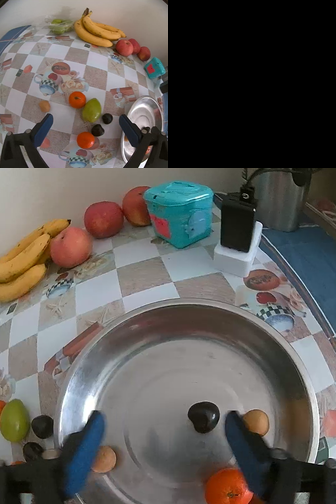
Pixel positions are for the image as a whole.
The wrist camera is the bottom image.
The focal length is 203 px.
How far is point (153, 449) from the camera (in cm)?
17.5
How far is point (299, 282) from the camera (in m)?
0.215
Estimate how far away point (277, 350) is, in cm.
16.2
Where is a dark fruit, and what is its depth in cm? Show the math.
Pixel: (204, 417)
Edge pixels: (192, 423), (218, 408)
Apparent size = √((218 − 192)² + (423 − 408)²) = 30 px
Physical size ≈ 2.5 cm
Distance = focal length × physical size / apparent size = 203 × 2.5 / 30 = 16.9 cm
